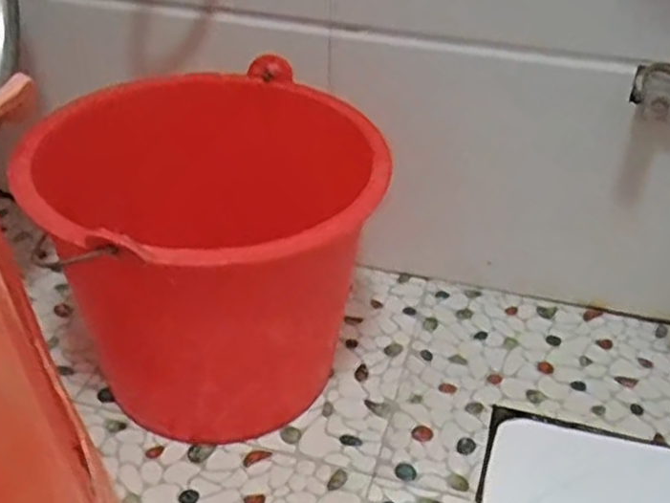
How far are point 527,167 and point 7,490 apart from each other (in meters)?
0.635

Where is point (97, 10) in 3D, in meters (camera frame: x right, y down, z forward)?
(-0.254, -0.258, 0.824)

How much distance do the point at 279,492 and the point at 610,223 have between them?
17.99 inches

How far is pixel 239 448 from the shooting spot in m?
0.711

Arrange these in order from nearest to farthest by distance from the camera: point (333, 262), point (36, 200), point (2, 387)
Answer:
point (2, 387)
point (36, 200)
point (333, 262)

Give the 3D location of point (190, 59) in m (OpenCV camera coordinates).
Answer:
(-0.157, -0.209, 0.834)

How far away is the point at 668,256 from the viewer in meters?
0.840

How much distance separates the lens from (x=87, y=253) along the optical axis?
54.2cm

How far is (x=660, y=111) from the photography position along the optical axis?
2.280 ft

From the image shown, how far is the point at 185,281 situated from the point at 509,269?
0.460m

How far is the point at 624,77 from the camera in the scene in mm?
733

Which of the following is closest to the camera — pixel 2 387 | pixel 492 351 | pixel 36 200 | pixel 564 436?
pixel 2 387

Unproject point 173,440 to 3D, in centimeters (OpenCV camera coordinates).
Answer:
(-15.0, 17.5, 71.1)

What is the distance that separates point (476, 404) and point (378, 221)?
9.63 inches

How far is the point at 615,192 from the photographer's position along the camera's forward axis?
803 mm

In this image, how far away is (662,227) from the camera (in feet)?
2.695

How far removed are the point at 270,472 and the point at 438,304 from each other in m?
0.299

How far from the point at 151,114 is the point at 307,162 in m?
0.143

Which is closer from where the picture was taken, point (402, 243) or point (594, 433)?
point (594, 433)

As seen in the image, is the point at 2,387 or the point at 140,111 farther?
the point at 140,111

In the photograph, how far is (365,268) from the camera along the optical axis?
924 millimetres

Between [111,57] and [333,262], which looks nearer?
[333,262]

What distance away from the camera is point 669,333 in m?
0.868
